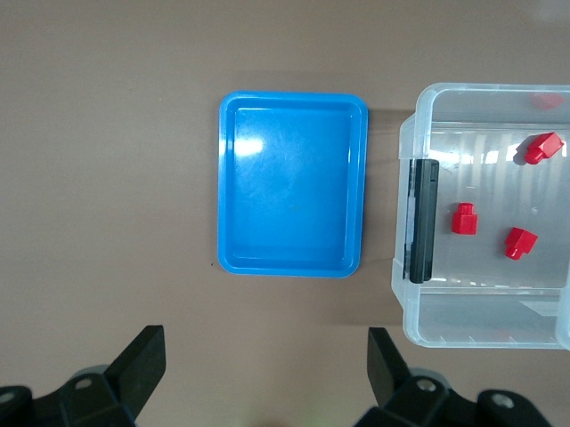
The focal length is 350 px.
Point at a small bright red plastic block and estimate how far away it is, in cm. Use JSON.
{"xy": [521, 240], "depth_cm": 63.2}
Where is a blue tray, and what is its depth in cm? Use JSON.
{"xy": [294, 147], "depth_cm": 64.3}
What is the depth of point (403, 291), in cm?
54.1
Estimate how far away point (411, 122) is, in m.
0.562
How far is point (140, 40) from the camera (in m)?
0.620
